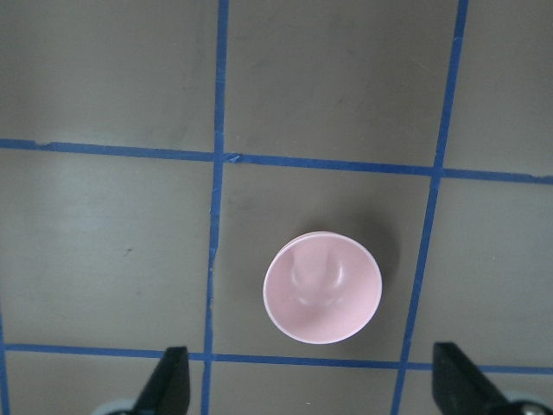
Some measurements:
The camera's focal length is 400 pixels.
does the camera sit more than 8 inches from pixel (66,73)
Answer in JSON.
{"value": true}

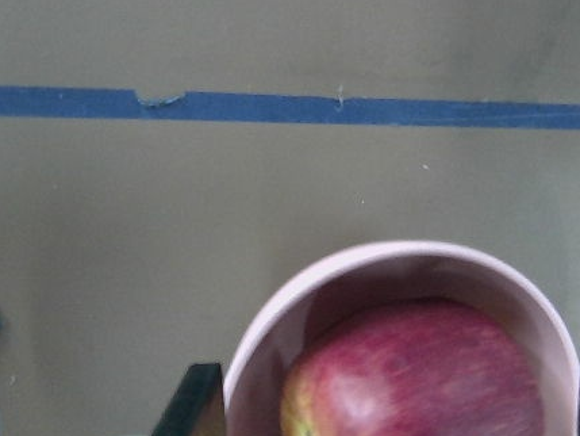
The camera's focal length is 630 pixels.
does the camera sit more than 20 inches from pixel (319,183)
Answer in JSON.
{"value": false}

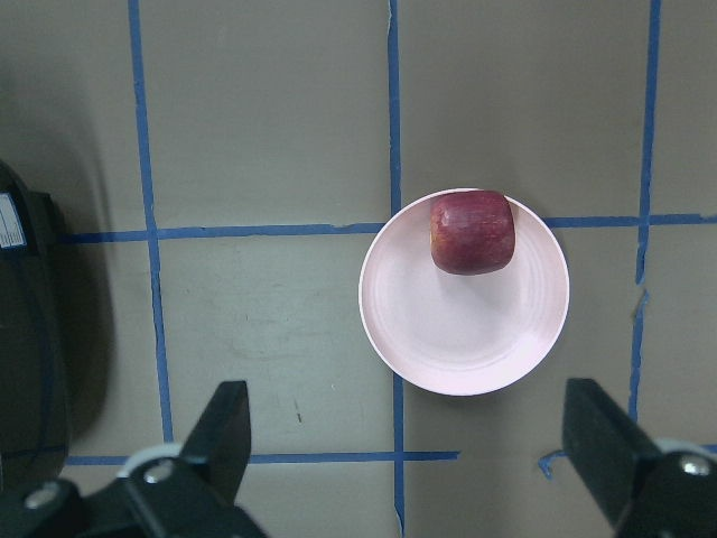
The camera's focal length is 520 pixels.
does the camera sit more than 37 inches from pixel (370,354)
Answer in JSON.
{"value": false}

